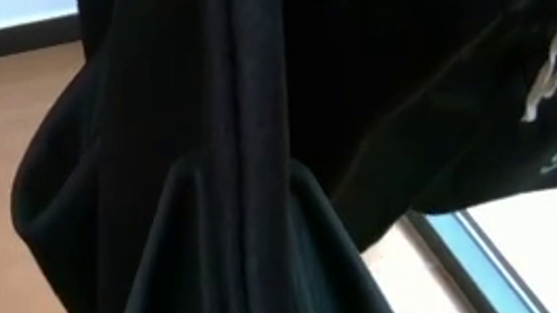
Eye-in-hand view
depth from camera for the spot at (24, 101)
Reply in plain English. The spot at (24, 101) appears at a camera distance of 71.6in.
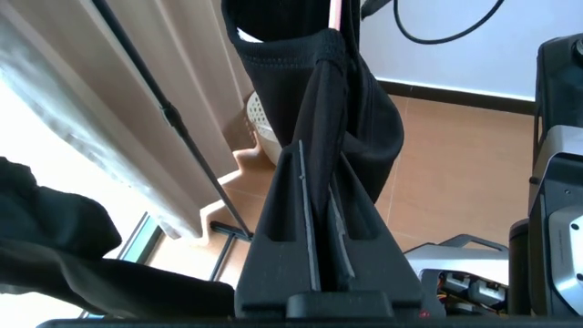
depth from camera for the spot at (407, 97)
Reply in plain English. The spot at (407, 97) appears at a camera distance of 64.0in.
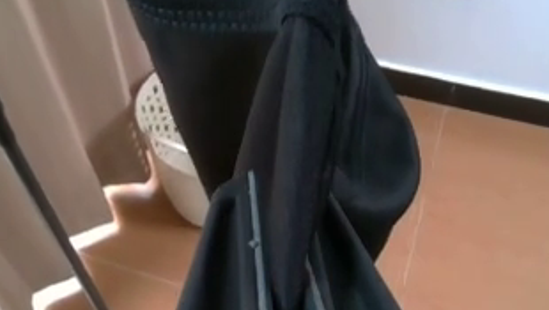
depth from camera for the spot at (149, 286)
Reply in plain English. The spot at (149, 286) appears at a camera distance of 54.6in.
